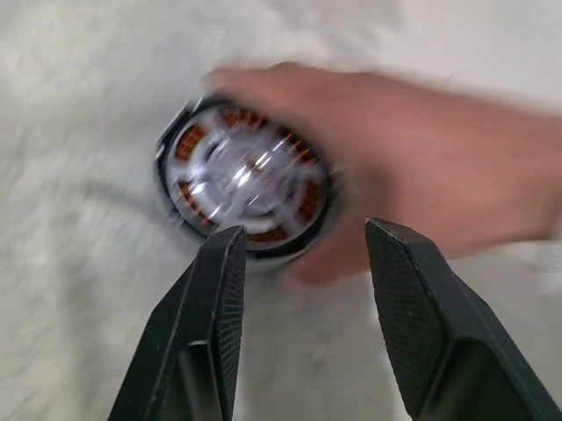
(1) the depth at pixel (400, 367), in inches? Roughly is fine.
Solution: ~3 inches
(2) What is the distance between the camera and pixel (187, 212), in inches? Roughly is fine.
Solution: ~6 inches
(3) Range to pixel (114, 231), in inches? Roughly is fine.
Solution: ~6 inches
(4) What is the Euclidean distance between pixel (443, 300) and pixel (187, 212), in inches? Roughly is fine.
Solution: ~4 inches
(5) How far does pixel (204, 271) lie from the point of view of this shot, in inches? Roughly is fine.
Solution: ~3 inches
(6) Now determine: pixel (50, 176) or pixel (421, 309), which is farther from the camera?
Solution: Pixel (50, 176)
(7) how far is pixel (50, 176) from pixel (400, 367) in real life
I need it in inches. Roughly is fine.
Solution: ~6 inches
